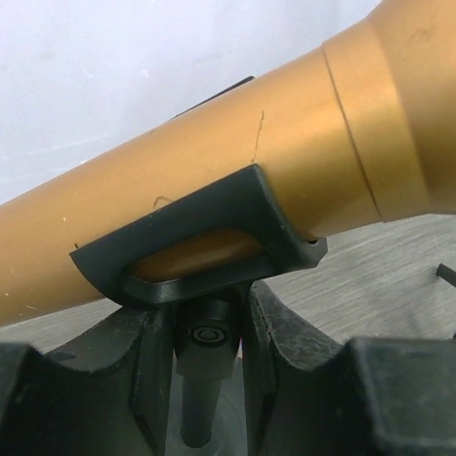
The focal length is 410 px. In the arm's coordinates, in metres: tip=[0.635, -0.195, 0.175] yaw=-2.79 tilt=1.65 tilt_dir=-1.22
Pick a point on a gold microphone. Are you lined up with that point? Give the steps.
Gold microphone: pixel (210, 180)
Going straight down, the gripper lands at: (208, 421)
Gap right in the picture ≈ 0.002 m
Gap up in the picture ≈ -0.035 m (as if seen from straight overhead; perspective puts the point's pixel above the landing spot)
Picture right, in the arm's axes = (cos(yaw), sin(yaw)) = (cos(-2.79), sin(-2.79)) = (-0.939, -0.344)
Picture up, in the arm's axes = (-sin(yaw), cos(yaw)) = (0.344, -0.939)
Move = gap right * picture right + gap up * picture up = 0.002 * (-0.939, -0.344) + (-0.035) * (0.344, -0.939) = (-0.014, 0.032) m
Target = tip + move = (0.635, -0.195) + (-0.014, 0.032) = (0.621, -0.163) m
Distance to move = sqrt((-0.014)^2 + 0.032^2) = 0.035 m
Lined up (within 0.02 m)? 0.035 >= 0.02, so no
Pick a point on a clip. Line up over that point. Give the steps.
Clip: pixel (200, 242)
Going straight down, the gripper lands at: (208, 421)
Gap right in the picture ≈ 0.000 m
Gap up in the picture ≈ -0.038 m (as if seen from straight overhead; perspective puts the point's pixel above the landing spot)
Picture right, in the arm's axes = (cos(yaw), sin(yaw)) = (cos(-2.79), sin(-2.79)) = (-0.939, -0.344)
Picture up, in the arm's axes = (-sin(yaw), cos(yaw)) = (0.344, -0.939)
Move = gap right * picture right + gap up * picture up = 0.000 * (-0.939, -0.344) + (-0.038) * (0.344, -0.939) = (-0.013, 0.036) m
Target = tip + move = (0.635, -0.195) + (-0.013, 0.036) = (0.622, -0.159) m
Distance to move = sqrt((-0.013)^2 + 0.036^2) = 0.038 m
Lined up to begin with (within 0.02 m)? 0.038 >= 0.02, so no
